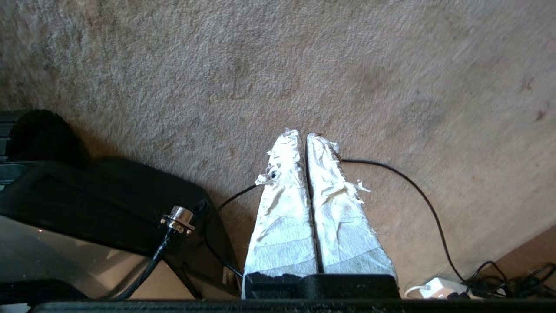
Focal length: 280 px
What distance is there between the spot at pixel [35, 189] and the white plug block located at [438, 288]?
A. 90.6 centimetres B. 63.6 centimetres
A
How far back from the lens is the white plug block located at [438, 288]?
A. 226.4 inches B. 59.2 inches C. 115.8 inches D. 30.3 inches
D
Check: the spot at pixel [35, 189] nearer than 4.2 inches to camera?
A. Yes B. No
B
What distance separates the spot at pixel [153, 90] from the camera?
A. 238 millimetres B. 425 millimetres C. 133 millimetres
B
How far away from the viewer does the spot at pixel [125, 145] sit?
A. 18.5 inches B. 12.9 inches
A
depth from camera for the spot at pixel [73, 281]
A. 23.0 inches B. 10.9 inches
B
